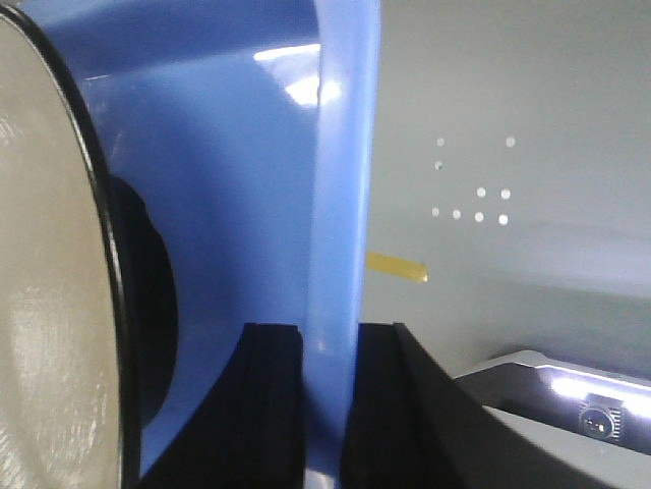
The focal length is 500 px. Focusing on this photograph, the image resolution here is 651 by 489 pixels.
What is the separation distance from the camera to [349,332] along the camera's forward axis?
99mm

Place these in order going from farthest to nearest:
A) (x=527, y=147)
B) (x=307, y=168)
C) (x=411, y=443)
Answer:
(x=527, y=147), (x=307, y=168), (x=411, y=443)

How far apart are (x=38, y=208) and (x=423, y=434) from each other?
170 millimetres

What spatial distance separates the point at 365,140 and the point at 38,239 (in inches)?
5.93

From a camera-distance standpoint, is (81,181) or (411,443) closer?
(411,443)

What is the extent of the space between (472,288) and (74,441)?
938mm

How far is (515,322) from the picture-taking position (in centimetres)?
102.2

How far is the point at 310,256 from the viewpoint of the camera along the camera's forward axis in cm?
10.7

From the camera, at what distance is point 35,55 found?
129 millimetres

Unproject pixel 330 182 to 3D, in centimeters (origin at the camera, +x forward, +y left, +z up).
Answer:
(10.3, -0.1, 0.9)

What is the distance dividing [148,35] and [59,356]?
0.124m

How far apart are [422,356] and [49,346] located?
0.162 m

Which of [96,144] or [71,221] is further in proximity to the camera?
[71,221]

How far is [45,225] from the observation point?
0.615ft

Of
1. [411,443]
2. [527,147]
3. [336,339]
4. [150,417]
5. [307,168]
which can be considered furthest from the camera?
[527,147]

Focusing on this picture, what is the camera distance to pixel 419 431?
0.247 feet

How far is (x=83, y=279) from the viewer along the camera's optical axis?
0.592 feet

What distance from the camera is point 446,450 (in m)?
0.067

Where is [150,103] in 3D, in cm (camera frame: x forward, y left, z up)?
(20.6, 7.2, 5.1)

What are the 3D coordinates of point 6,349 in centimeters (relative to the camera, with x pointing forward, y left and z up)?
(21.2, 13.3, -5.1)

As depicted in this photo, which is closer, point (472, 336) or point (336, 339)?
point (336, 339)

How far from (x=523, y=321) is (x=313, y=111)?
978 mm

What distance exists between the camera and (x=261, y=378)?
90mm
